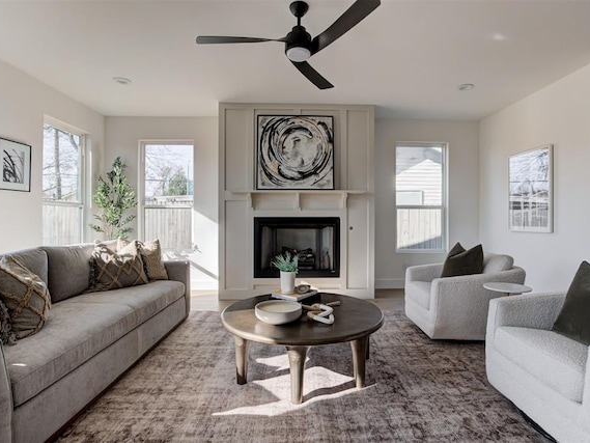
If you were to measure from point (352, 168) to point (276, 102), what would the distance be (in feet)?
4.38

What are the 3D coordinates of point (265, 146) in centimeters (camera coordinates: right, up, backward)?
(-38, 99, -438)

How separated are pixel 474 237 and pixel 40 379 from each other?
538cm

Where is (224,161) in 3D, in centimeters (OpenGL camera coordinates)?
(-93, 79, -439)

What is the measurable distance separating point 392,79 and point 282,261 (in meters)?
2.37

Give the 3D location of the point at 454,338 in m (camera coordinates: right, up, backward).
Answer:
(1.34, -0.98, -2.74)

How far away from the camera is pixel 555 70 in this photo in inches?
130

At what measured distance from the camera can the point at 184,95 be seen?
4163 mm

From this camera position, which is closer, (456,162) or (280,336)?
(280,336)

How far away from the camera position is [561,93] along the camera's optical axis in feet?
11.6

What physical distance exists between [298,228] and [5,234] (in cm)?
317

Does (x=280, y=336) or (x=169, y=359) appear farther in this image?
(x=169, y=359)

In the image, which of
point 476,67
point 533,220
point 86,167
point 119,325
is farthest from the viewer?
point 86,167

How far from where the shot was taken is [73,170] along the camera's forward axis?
4.65 metres

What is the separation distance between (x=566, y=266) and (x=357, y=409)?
307 centimetres

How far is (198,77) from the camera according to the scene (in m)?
3.58

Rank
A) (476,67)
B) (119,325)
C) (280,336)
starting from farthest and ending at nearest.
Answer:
(476,67) > (119,325) > (280,336)

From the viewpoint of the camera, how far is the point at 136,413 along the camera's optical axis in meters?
1.86

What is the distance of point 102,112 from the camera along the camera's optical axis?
4928mm

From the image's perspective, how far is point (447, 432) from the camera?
1.67m

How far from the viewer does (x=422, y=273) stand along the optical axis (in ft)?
11.2

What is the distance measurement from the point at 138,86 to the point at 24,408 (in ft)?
11.3
